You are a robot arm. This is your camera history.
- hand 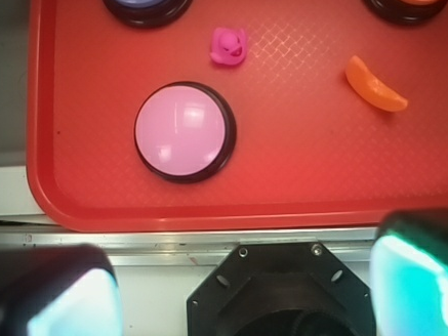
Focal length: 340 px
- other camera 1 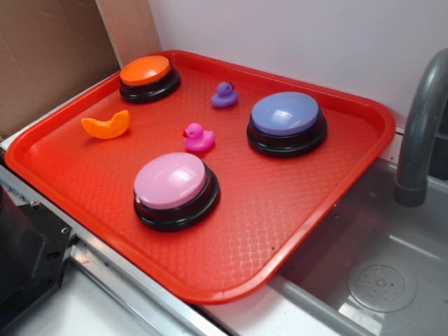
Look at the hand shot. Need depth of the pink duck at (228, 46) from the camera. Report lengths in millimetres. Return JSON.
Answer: {"estimate_mm": 280}
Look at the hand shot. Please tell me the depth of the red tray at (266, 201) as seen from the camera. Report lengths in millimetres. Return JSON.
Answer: {"estimate_mm": 302}
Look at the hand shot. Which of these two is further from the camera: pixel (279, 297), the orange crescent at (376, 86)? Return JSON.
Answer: {"estimate": "orange crescent at (376, 86)"}
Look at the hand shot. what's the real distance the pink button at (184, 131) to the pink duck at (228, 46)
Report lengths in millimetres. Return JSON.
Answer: {"estimate_mm": 82}
